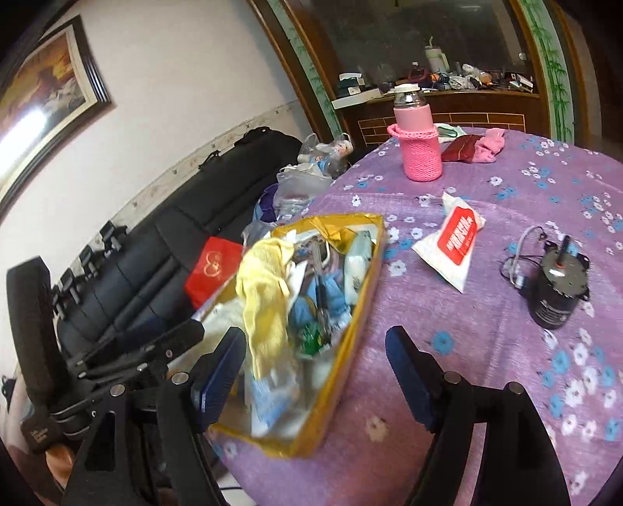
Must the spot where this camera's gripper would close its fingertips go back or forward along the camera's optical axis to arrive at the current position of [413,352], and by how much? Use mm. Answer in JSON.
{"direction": "back", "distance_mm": 39}

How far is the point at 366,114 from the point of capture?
1.18 metres

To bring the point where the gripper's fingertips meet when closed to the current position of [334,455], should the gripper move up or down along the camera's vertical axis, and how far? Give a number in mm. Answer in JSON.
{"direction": "down", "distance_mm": 107}

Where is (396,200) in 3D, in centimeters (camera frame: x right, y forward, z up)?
(12.4, 34.3, 10.0)

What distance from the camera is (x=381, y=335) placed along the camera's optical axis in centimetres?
20.8

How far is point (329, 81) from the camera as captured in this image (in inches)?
45.69

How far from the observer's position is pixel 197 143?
1.20 metres

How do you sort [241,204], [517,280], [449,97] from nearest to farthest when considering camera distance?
[517,280]
[449,97]
[241,204]

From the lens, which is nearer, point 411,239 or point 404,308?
point 404,308

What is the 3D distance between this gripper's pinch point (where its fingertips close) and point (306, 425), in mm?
68

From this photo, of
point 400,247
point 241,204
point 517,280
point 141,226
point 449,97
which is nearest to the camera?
point 517,280

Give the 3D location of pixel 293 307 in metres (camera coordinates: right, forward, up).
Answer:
(-0.018, 0.200, -0.034)

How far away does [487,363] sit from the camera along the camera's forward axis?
14.5 centimetres

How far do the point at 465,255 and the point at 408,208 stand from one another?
14.0cm

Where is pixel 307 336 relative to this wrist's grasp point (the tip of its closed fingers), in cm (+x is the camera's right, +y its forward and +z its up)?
(-0.8, 6.7, -2.2)

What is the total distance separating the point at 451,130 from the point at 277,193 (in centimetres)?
77.3

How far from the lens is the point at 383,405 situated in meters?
0.16

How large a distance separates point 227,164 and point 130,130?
65.8 centimetres

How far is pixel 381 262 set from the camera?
266mm

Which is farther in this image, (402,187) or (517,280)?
(402,187)

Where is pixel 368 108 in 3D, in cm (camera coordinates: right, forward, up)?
(30.6, 113.5, 90.9)

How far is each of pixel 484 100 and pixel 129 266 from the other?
181.1cm

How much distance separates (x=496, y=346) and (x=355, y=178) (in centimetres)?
42.3

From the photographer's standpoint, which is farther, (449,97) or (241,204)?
(241,204)

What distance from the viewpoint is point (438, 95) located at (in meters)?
0.82

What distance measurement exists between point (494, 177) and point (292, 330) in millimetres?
409

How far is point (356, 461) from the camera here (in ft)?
0.43
